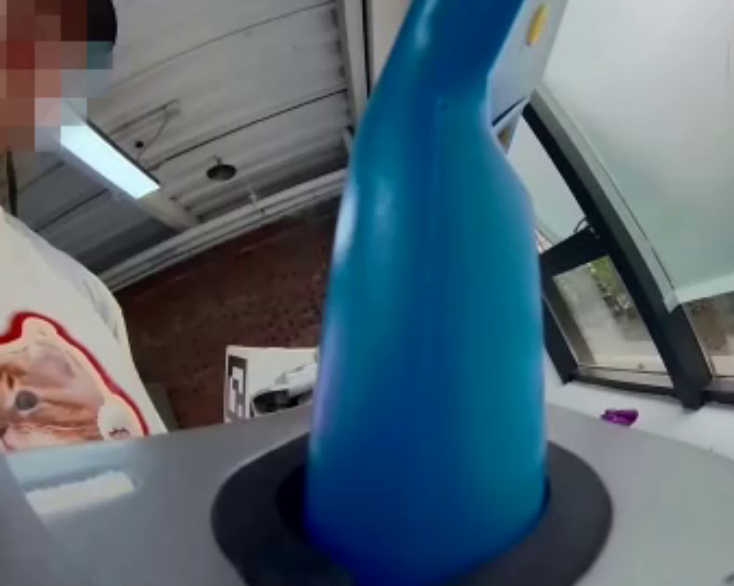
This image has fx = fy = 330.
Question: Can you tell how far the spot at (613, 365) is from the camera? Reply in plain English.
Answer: I'd estimate 148 centimetres.

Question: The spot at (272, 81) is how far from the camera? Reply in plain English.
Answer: Roughly 185 centimetres.

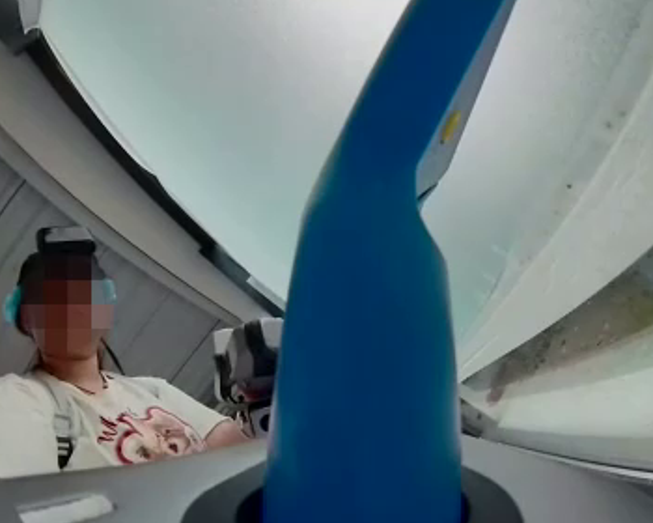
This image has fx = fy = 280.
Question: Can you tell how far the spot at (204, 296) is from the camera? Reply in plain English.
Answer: I'd estimate 235 centimetres.

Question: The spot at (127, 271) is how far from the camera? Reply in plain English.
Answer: Roughly 194 centimetres.

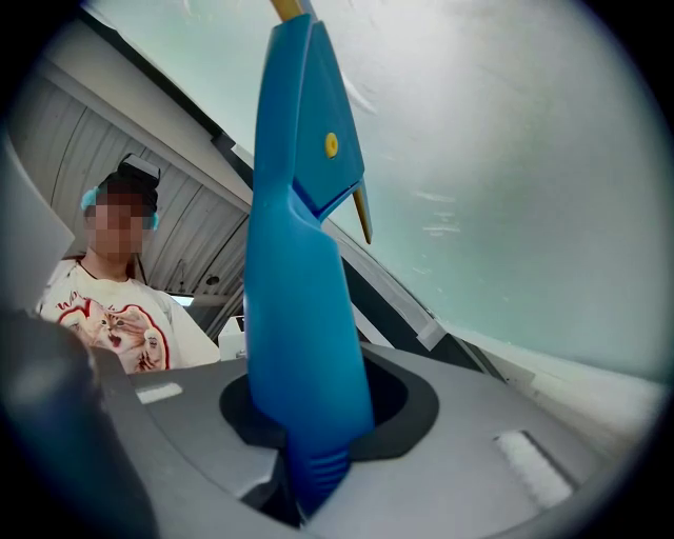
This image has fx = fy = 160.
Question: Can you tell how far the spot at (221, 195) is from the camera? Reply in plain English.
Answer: I'd estimate 137 centimetres.

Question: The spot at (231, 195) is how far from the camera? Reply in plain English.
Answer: Roughly 144 centimetres.

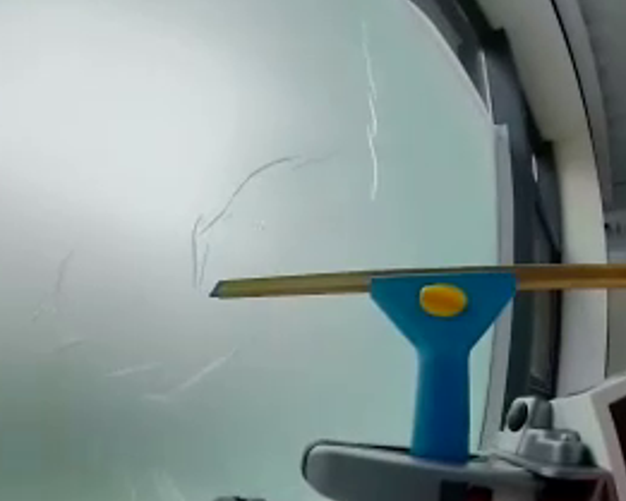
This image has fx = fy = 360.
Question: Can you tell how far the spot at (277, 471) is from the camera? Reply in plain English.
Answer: I'd estimate 42 centimetres.

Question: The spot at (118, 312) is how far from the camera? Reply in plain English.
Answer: Roughly 30 centimetres.

